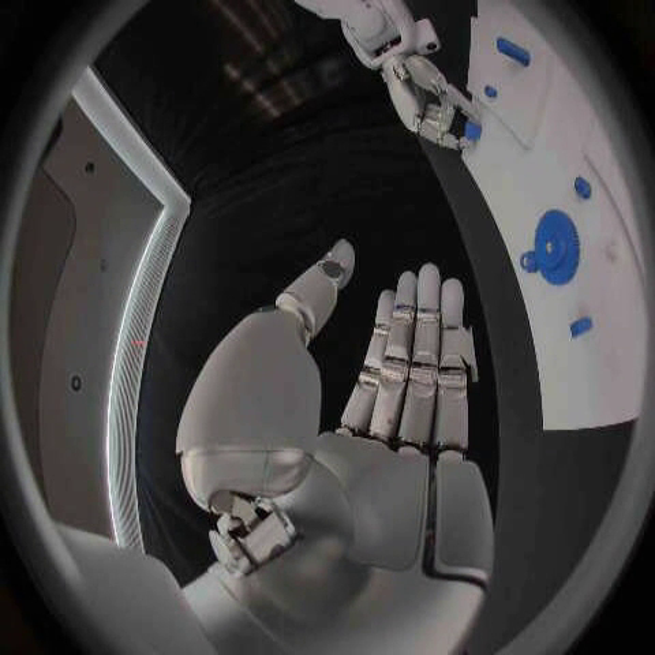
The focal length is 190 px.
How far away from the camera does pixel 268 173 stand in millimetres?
902

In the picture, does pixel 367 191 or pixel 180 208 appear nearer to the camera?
pixel 367 191

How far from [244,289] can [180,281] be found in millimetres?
504

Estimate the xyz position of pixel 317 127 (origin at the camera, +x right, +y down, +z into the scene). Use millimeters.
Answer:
(-84, -987, 896)

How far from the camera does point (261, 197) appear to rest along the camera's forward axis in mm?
841

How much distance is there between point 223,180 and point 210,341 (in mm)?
1004

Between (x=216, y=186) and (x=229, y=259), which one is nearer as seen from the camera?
(x=229, y=259)

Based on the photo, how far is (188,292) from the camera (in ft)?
2.48

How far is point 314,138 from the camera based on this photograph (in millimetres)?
918

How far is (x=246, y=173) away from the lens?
975 mm

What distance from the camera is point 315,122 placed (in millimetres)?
874

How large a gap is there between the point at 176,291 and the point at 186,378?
43.7 centimetres

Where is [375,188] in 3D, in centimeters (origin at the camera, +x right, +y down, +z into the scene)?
(18.4, -45.2, 67.0)

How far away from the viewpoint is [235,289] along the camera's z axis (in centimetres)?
68.3

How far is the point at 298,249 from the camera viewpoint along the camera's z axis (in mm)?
671

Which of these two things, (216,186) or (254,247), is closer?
(254,247)

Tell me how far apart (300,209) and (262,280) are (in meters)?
0.30

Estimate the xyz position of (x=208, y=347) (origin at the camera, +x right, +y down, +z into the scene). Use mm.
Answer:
(-481, 64, 633)

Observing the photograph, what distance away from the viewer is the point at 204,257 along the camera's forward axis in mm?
808

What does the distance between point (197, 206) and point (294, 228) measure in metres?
0.95

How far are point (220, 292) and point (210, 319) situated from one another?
10.1cm
